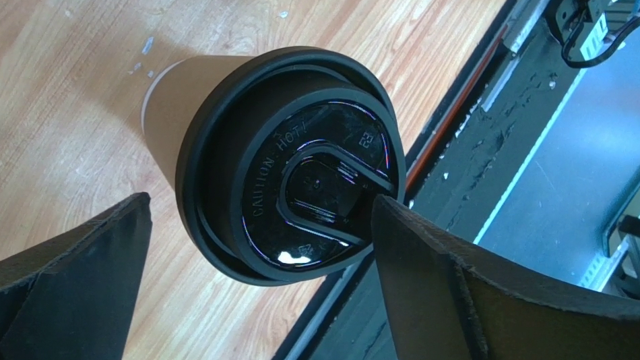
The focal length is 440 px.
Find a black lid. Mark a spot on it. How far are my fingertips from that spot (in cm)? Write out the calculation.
Where the fingertips would meet: pixel (260, 209), depth ≈ 14.9 cm
Black lid: pixel (291, 156), depth ≈ 13.8 cm
Forward = object depth - fingertip depth = 13.8 - 14.9 = -1.1 cm
Right of the fingertips ≈ 1.0 cm
Down from the fingertips ≈ -1.8 cm
Distance = √(forward² + right² + down²) = √((-1.1)² + 1.0² + (-1.8)²) = 2.3 cm
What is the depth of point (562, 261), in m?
0.576
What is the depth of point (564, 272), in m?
0.591
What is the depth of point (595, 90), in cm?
47.3
